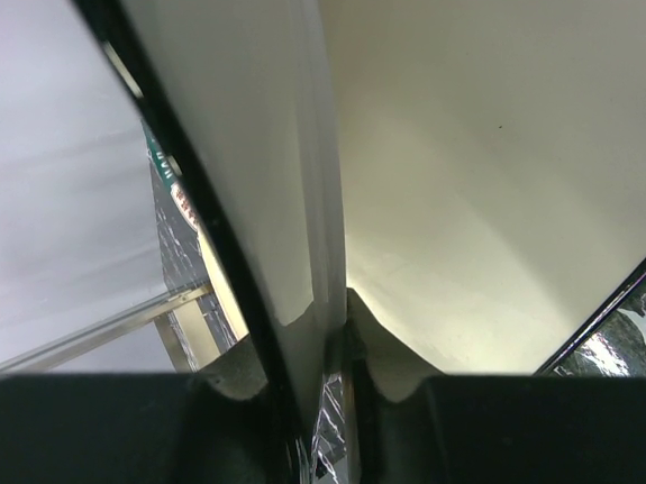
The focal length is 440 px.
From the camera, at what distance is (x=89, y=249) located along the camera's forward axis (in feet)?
2.708

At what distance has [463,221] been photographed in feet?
0.611

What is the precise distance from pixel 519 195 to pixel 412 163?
0.177ft

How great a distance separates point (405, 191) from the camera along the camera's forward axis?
0.211 metres

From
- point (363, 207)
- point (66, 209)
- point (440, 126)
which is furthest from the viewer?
point (66, 209)

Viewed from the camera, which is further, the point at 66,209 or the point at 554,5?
the point at 66,209

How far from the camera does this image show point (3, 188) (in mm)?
602

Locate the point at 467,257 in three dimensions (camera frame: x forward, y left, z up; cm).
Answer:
(19.1, -6.3, -0.7)

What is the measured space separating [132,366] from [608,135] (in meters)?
1.162

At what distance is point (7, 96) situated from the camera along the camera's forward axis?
0.501 meters

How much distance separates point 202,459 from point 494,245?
16.1 cm

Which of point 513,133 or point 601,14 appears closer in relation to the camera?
point 601,14

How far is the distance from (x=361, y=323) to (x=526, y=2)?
111 mm

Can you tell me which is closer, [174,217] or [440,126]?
[440,126]

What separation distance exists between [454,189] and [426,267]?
4.9 cm

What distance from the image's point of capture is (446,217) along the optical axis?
19.4 centimetres

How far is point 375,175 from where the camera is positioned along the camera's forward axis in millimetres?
225

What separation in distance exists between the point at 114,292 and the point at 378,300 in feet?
2.984

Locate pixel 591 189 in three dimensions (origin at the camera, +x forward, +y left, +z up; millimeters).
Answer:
(138, -85, 17)

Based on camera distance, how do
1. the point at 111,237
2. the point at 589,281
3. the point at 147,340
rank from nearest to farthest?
the point at 589,281
the point at 111,237
the point at 147,340

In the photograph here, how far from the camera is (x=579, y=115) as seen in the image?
13.3 centimetres

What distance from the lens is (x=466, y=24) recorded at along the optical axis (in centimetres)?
15.3

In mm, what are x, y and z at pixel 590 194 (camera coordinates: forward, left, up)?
(139, -85, 15)
